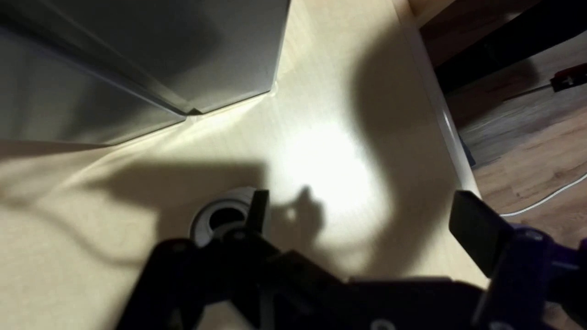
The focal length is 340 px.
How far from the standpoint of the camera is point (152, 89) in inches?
8.88

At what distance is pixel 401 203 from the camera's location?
39.3 centimetres

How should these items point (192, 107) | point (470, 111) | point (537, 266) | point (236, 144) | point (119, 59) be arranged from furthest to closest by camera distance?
point (470, 111) → point (236, 144) → point (192, 107) → point (119, 59) → point (537, 266)

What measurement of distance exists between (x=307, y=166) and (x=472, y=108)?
1.058m

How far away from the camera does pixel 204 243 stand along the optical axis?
232mm

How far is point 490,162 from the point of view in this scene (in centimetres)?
122.1

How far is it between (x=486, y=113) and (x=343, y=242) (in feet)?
3.552

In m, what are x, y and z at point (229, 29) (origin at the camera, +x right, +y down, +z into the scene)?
(-0.034, -0.071, 0.174)

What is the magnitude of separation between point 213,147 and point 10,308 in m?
0.269

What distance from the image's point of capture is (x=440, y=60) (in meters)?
1.208

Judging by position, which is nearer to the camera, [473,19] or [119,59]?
[119,59]

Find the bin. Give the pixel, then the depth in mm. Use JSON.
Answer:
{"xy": [192, 55], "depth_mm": 191}

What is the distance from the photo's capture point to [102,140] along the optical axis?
314mm

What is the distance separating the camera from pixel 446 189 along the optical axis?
1.305 ft

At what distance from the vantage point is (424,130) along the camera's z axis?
39.7 centimetres

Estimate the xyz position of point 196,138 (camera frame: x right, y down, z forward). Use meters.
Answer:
(-0.111, -0.030, 0.375)

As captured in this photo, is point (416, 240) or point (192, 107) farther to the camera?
point (416, 240)

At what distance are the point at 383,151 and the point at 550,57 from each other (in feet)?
4.128
